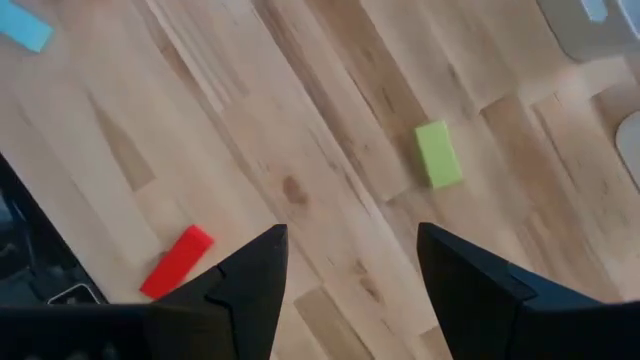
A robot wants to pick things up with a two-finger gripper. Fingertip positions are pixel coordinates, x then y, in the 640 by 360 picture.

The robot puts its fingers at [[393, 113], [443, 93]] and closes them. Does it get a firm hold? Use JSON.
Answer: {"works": false, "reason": "misses"}

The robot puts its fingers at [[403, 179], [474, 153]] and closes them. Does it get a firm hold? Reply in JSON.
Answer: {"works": true}

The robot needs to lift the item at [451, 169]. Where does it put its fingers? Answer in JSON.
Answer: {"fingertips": [[409, 162], [459, 145]]}

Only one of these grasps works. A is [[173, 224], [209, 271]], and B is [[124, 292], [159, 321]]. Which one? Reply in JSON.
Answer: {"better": "A", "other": "misses"}

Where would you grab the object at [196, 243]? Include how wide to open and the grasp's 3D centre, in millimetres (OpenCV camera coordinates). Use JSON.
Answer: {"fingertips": [[160, 248], [197, 279]], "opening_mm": 52, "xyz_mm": [-159, 89, 348]}

